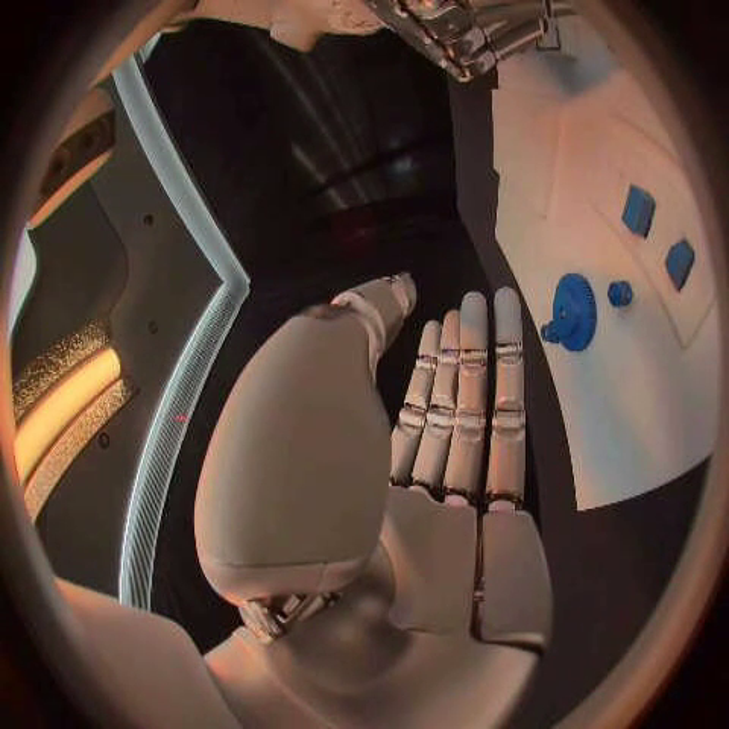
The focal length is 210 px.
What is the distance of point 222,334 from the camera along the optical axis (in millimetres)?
1349

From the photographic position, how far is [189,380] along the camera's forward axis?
1.18m

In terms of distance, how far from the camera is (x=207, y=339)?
127.8 centimetres
